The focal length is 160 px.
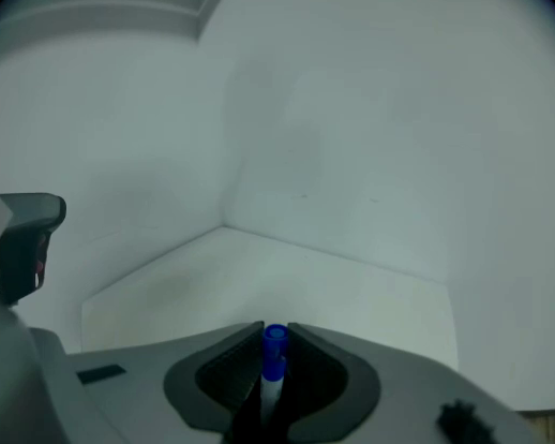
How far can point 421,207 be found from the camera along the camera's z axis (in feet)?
0.901

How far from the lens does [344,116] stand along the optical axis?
312mm

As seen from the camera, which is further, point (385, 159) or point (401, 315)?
point (385, 159)

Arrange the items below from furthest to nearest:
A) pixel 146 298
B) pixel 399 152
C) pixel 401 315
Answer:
pixel 146 298 → pixel 399 152 → pixel 401 315

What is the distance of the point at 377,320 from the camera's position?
0.231 metres

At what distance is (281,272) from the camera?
1.245 ft

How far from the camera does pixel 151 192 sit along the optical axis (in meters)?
0.482

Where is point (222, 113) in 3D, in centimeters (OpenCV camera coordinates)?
(-19.1, -38.9, 51.1)

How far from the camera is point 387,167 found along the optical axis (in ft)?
0.976

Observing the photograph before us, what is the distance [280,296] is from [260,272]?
9.3cm

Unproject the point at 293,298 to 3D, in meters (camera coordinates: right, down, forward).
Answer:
(0.032, 0.154, 0.301)

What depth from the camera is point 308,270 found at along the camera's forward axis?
379 mm

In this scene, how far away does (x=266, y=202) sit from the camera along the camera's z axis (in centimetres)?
52.6

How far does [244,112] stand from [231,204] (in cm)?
33.3

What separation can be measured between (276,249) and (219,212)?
36.7 cm

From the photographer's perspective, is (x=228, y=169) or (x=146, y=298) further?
(x=228, y=169)

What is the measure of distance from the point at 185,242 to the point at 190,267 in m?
0.217

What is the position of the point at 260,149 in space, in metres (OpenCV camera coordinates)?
(-0.049, -0.218, 0.471)

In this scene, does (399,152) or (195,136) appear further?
(195,136)

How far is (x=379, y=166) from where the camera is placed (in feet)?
1.004

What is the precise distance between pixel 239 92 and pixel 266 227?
1.490 ft

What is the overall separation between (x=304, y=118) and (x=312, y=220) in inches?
10.35

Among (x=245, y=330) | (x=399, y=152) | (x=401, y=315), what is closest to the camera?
(x=245, y=330)
